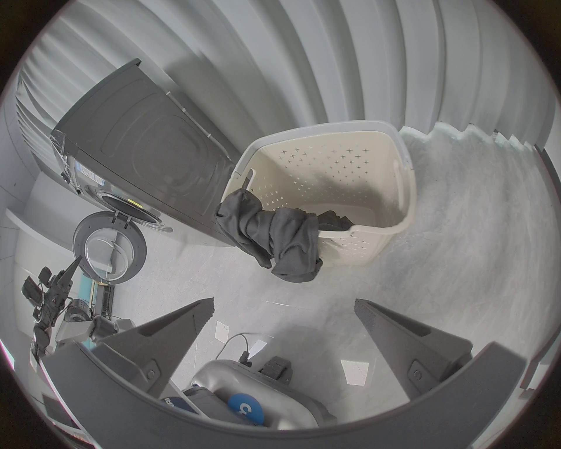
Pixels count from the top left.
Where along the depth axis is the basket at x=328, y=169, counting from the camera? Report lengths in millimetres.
432 millimetres
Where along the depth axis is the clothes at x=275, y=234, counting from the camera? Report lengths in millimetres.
259 millimetres
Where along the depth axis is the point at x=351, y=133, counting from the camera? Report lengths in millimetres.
296 millimetres
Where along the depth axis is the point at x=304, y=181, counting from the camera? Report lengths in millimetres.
523 millimetres
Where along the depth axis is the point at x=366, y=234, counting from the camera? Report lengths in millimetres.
215 millimetres
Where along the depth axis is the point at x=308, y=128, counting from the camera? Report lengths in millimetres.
326 millimetres
